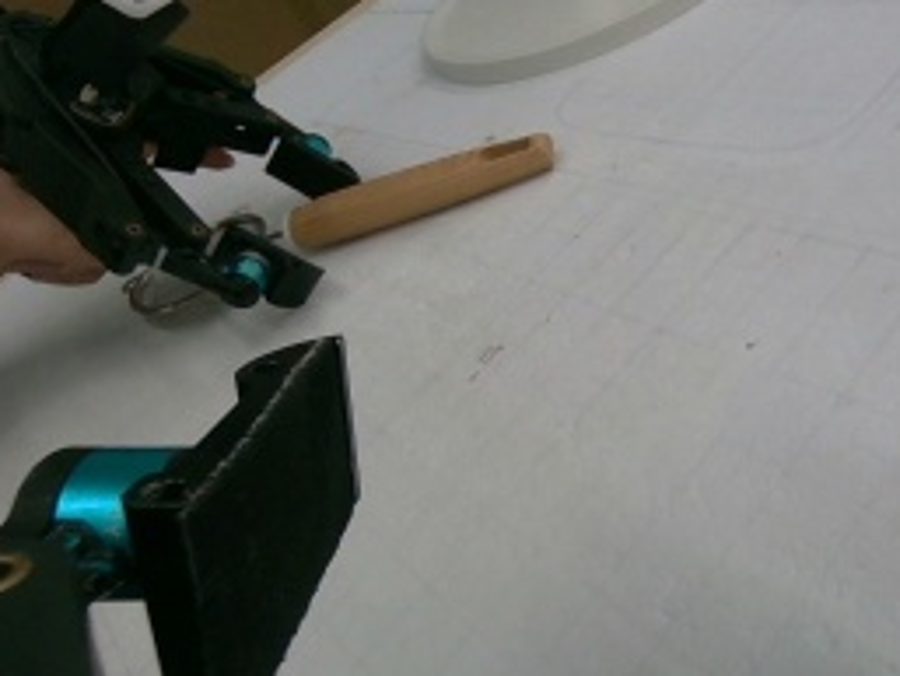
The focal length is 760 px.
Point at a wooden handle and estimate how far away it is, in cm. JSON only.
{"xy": [418, 190], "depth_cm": 31.4}
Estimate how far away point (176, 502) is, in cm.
6.6
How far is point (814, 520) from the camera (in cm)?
16.2
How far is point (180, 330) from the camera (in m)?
0.341
